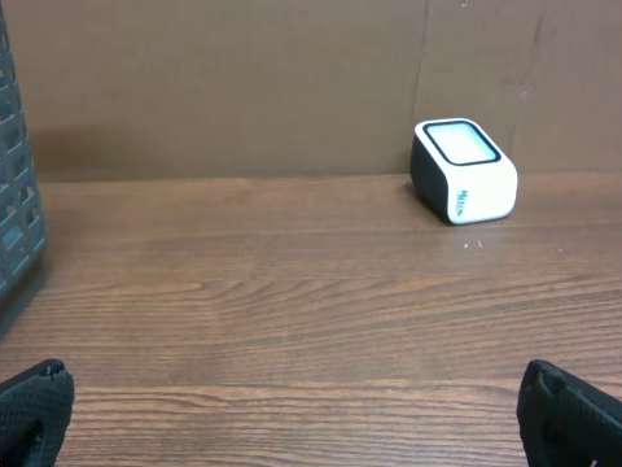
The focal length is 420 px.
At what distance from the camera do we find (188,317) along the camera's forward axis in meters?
0.359

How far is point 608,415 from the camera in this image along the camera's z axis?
0.233 feet

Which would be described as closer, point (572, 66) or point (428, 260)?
point (428, 260)

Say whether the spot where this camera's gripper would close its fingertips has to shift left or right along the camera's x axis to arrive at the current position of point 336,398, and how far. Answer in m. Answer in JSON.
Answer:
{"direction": "right", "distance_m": 0.023}

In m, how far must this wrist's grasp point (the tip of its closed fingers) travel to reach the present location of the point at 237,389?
0.217

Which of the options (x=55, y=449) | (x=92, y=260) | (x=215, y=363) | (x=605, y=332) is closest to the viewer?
(x=55, y=449)

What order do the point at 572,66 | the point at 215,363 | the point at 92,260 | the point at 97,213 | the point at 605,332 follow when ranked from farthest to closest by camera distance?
the point at 572,66 > the point at 97,213 > the point at 92,260 > the point at 605,332 > the point at 215,363

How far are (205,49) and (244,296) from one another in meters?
0.354

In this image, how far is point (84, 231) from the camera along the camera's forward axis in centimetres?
48.4

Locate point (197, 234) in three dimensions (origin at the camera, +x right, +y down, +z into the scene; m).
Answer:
(-0.131, 0.001, 0.480)

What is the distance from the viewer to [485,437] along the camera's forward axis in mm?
265

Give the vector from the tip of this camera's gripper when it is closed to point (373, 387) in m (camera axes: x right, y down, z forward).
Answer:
(0.050, 0.074, 0.203)

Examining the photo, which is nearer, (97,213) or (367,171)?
(97,213)

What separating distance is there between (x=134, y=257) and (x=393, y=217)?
0.983 ft

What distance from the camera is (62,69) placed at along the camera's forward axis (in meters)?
0.560

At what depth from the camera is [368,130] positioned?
601 millimetres

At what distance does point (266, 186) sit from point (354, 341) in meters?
0.314

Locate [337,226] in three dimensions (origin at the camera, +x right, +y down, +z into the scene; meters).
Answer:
(0.030, -0.008, 0.495)

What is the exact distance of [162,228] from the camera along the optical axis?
1.606ft

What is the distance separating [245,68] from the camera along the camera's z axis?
562mm

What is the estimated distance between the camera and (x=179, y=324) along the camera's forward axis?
1.145 feet

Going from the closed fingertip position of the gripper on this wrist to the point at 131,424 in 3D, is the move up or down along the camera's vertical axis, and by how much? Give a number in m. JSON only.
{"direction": "down", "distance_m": 0.091}

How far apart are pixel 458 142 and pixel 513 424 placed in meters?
0.465

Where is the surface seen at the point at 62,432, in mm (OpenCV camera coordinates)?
(-54, 44, 89)

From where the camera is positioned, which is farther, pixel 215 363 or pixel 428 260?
pixel 428 260

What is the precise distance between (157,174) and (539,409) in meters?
0.634

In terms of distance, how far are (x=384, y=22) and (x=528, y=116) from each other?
0.787 feet
